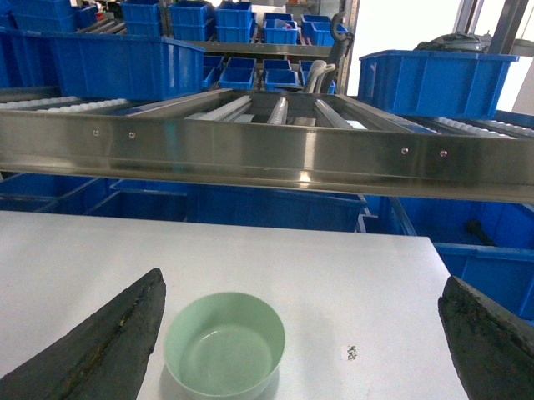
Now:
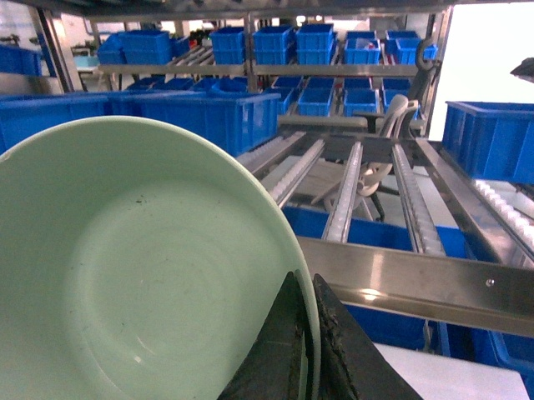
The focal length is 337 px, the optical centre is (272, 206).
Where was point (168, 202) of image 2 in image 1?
out of view
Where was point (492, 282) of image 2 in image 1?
[406, 150]
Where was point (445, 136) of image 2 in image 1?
[360, 91]
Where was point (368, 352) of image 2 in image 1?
on the gripper
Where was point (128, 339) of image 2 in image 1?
out of view
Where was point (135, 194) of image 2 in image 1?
out of view
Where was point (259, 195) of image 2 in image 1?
moved
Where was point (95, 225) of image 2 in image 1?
out of view
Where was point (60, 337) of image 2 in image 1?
out of view
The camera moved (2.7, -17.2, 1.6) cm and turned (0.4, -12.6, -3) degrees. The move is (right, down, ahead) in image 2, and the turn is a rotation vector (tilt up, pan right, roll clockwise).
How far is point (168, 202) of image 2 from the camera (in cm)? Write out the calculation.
In image 1: out of view, so can't triangulate
Estimated depth ≈ 12.4 cm
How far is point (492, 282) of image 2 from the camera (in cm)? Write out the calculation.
In image 1: (406, 150)
Lens distortion: small
Without the rotation = (406, 150) rotated by (-0.4, 12.6, 3) degrees = (505, 156)
Parallax in y = 156 - 282 = -126 px
Pixels from centre = 156 - 206 = -50 px
Depth = (focal length × move down - pixels from centre × move ahead) / parallax = (337 × (-17.2) - (-50) × 1.6) / (-126) = (-5796.4 - (-80)) / (-126) = -5716.4 / (-126) = 45.4 cm
